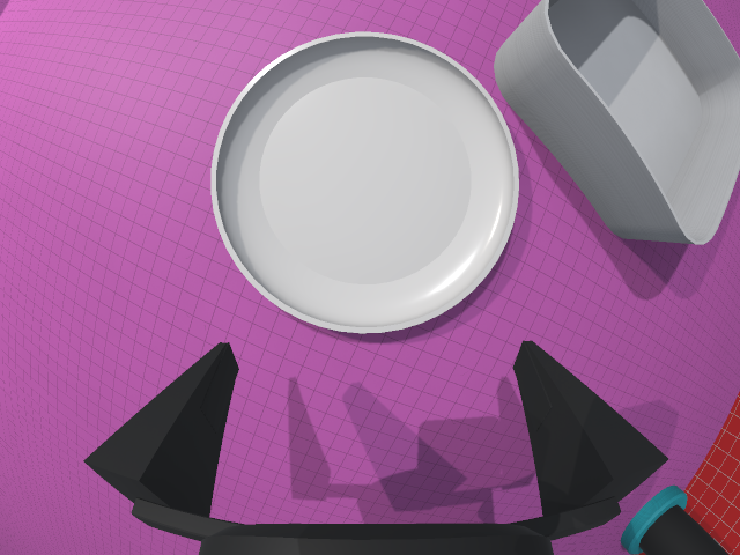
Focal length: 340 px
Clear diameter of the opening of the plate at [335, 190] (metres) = 0.141
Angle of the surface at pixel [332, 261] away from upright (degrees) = 90
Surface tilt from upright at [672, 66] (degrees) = 90
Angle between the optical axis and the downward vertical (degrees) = 8
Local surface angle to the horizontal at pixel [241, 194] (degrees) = 21
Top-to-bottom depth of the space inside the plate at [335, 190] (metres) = 0.012
